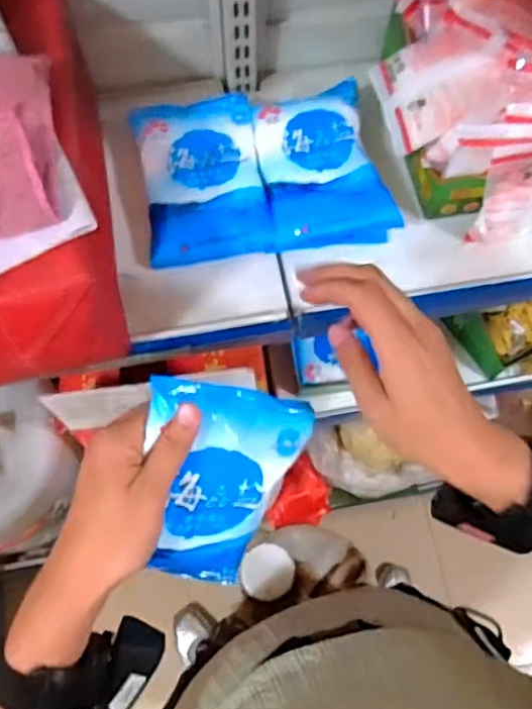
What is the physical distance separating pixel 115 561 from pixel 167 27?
20.52 inches

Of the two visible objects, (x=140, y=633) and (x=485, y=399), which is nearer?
(x=140, y=633)

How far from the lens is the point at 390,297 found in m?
0.364

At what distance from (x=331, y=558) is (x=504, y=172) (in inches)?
31.09

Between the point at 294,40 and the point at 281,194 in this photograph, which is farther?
the point at 294,40

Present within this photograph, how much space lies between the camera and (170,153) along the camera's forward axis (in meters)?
0.568

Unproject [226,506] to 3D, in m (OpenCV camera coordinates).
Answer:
(-0.026, 0.099, 0.397)

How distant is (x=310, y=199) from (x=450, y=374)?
0.260 m

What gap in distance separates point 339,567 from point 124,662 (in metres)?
0.784

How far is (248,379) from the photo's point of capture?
23.32 inches

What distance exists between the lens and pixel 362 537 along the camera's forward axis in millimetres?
1502

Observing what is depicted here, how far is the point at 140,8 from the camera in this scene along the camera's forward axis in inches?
23.40

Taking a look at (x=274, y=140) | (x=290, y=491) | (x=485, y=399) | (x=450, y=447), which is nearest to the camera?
(x=450, y=447)

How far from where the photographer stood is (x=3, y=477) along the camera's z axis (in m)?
0.759

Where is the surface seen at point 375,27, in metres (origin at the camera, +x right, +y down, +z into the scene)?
(0.109, -0.327, 0.605)

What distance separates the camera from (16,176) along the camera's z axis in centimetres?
39.4

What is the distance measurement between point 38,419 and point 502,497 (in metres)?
0.597

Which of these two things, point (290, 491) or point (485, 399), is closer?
point (485, 399)

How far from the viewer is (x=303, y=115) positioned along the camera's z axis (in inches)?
22.73

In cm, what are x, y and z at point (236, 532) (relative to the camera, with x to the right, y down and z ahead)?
(-2.0, 12.2, 41.5)

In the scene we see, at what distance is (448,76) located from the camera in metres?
0.529

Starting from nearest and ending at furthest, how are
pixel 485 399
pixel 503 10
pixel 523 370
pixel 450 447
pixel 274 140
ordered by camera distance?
1. pixel 450 447
2. pixel 503 10
3. pixel 274 140
4. pixel 523 370
5. pixel 485 399

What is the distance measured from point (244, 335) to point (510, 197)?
0.265 m
